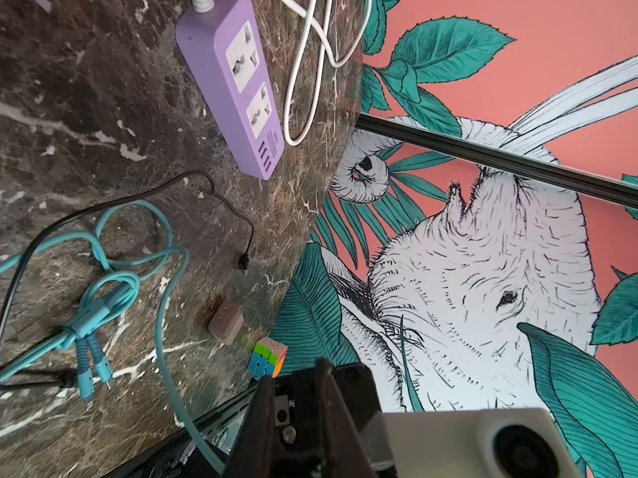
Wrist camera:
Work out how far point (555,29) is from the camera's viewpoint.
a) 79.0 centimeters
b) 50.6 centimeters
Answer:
b
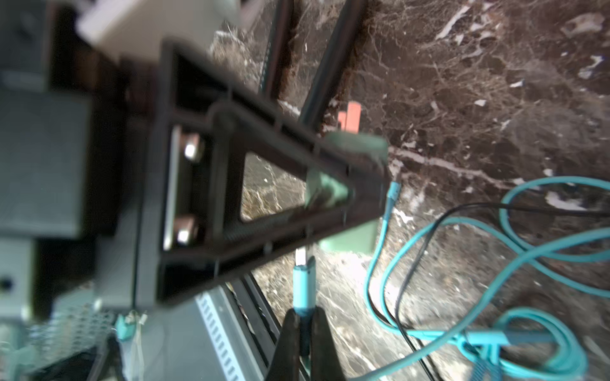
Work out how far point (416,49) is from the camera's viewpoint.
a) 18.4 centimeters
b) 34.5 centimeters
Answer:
a
